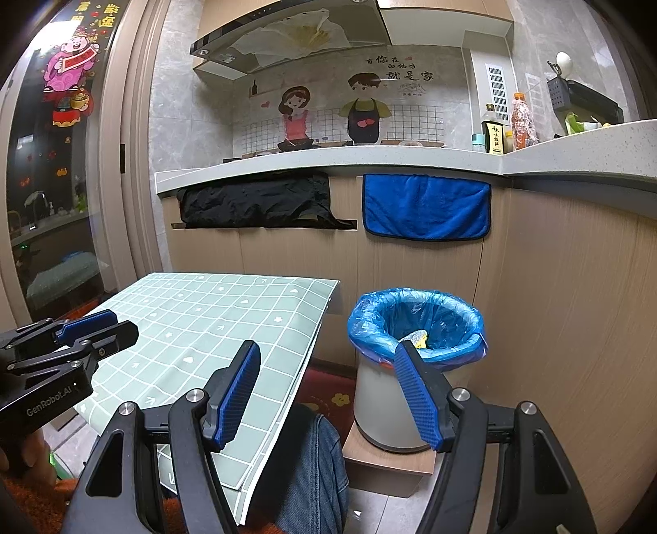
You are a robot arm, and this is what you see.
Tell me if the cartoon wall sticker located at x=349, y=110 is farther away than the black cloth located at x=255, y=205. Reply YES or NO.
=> YES
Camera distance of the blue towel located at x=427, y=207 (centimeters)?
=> ~61.1 cm
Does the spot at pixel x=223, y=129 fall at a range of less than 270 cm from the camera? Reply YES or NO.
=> YES
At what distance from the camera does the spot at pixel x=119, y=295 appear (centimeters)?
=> ~56.8 cm
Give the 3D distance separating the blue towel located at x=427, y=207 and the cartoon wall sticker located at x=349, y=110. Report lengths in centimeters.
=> ~82.5 cm
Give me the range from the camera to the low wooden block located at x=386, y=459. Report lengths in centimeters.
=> ~43.2 cm
